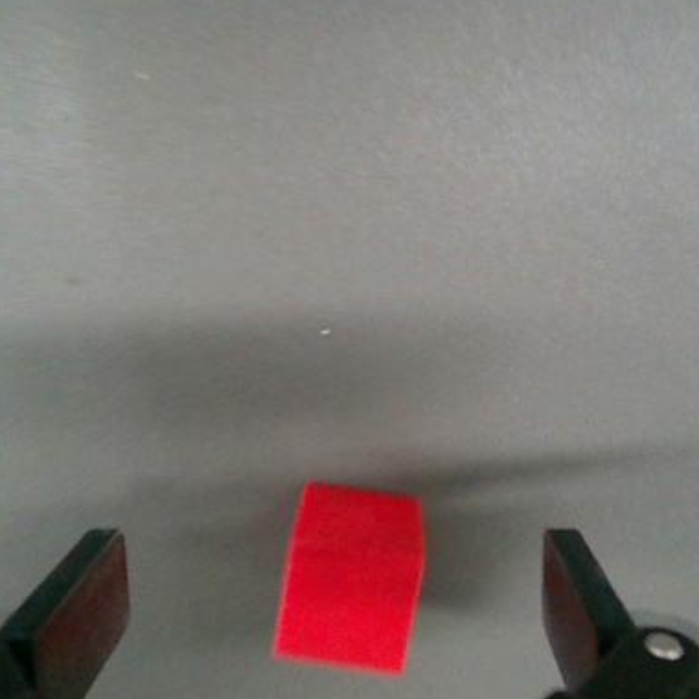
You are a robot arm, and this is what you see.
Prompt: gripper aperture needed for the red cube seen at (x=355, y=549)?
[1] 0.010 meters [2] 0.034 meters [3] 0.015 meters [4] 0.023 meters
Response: 2

